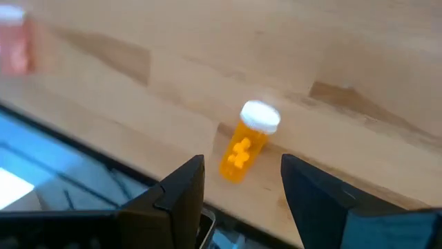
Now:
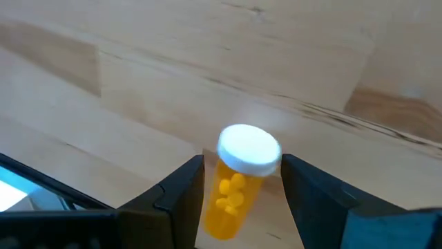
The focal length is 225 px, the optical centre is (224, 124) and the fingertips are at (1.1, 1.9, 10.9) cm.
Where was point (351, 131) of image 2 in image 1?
[313, 108]
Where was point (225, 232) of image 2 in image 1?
[233, 177]
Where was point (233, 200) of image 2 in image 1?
[241, 157]
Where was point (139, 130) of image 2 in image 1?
[175, 110]
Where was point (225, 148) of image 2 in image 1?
[244, 115]
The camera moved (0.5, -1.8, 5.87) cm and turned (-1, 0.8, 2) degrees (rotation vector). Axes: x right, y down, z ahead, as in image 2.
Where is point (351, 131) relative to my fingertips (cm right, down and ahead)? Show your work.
Match in image 1: (313, 108)
Lens distortion: small
Corrected for the turn = (313, 108) rotated by (1, -0.8, -2) degrees = (309, 101)
Disparity in x = 309 - 351 = -42 px
Pixels from centre = 309 - 224 = 85 px
Depth = (focal length * move right - pixels from centre * move ahead) / disparity = (225 * 0.5 - 85 * 5.87) / (-42) = (112.5 - 498.95) / (-42) = -386.45 / (-42) = 9.2 cm
Right of the camera = (x - centre x) * depth / focal length = (351 - 224) * 9.2 / 225 = 5.2 cm
Down from the camera = (y - centre y) * depth / focal length = (131 - 124) * 9.2 / 225 = 0.3 cm
From the fingertips = (right, down, depth) - fingertips = (5.2, 0.3, 9.2) - (1.1, 1.9, 10.9) = (4.1, -1.6, -1.7) cm
Would the fingertips close on that exact spot? no
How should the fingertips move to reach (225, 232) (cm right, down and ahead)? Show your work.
Match in image 1: (233, 177)
Lens distortion: small
Corrected for the turn = (233, 177) rotated by (1, -0.8, -2) degrees = (232, 173)
Disparity in y = 173 - 232 = -59 px
Pixels from centre = 173 - 124 = 49 px
Depth = (focal length * move down - pixels from centre * move ahead) / disparity = (225 * (-1.8) - 49 * 5.87) / (-59) = (-405 - 287.63) / (-59) = -692.63 / (-59) = 11.7 cm
Right of the camera = (x - centre x) * depth / focal length = (225 - 224) * 11.7 / 225 = 0.1 cm
Down from the camera = (y - centre y) * depth / focal length = (232 - 124) * 11.7 / 225 = 5.6 cm
From the fingertips = (right, down, depth) - fingertips = (0.1, 5.6, 11.7) - (1.1, 1.9, 10.9) = (-1.0, 3.7, 0.8) cm
Would the fingertips close on that exact spot? no
